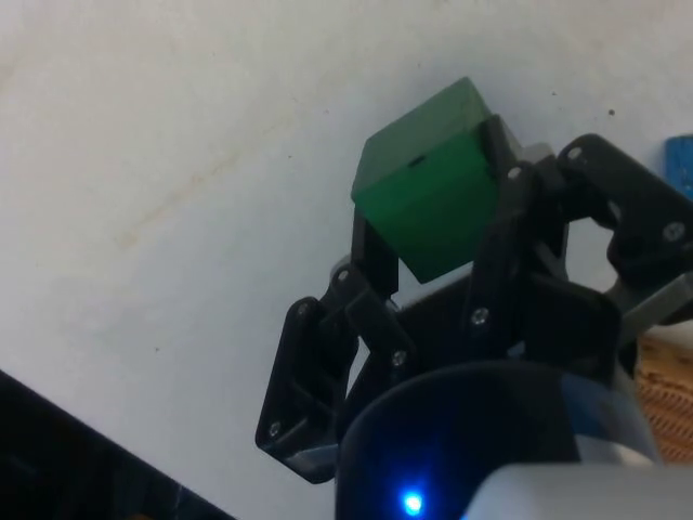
Which is more close to camera, the point at (47, 224) or the point at (394, 115)? Reply in plain English. Answer: The point at (394, 115), it seems.
From the camera's point of view, which is nearer: the point at (109, 308) or the point at (15, 178)? Reply in plain English. Answer: Going with the point at (15, 178).
Any idea how far the point at (15, 178) is from the point at (152, 99)? Reply in plain English. Answer: They're about 13.3 cm apart.
Range to the point at (375, 70)? Reply in plain English. Answer: Close to 35.4 cm.
